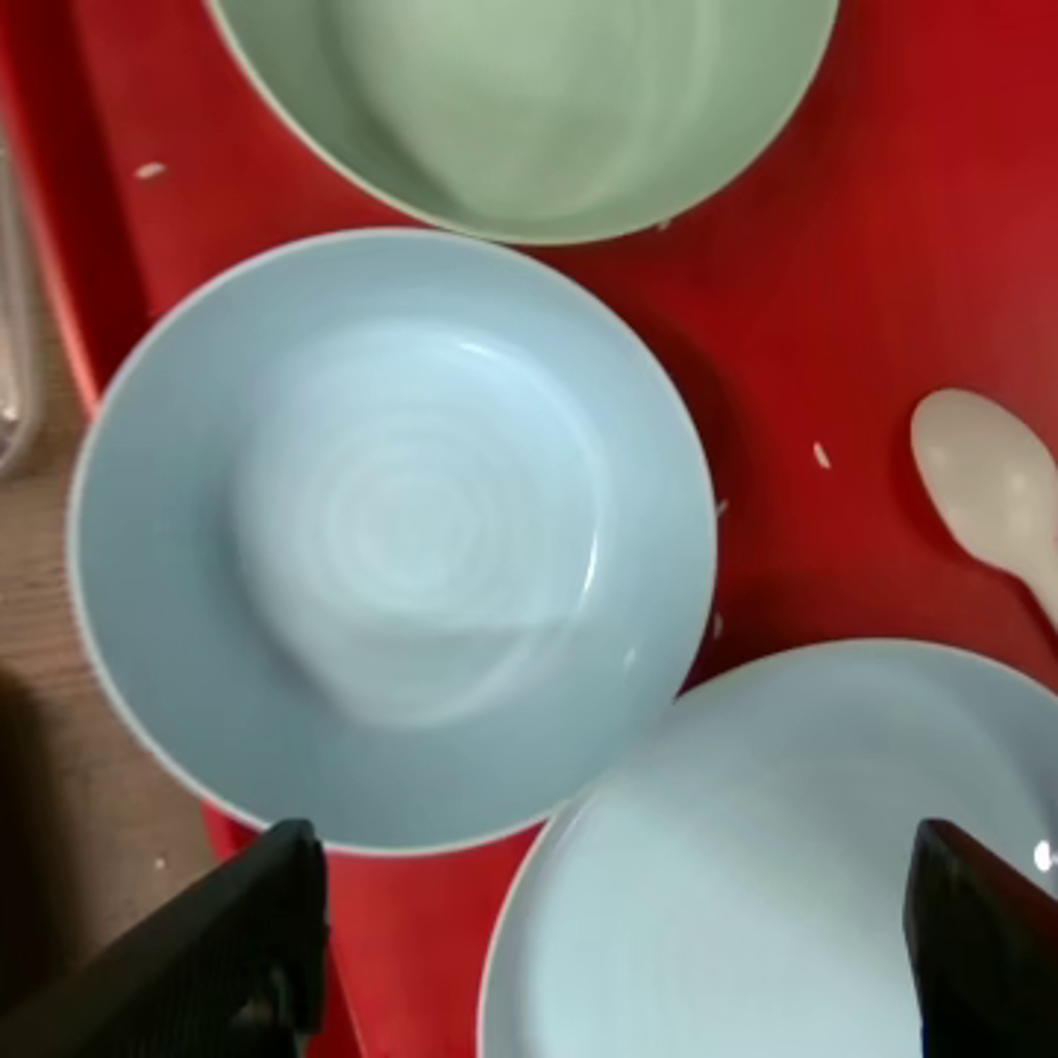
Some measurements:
the bowl at (392, 512), width
Reply in plain English. My estimate is 0.118 m.
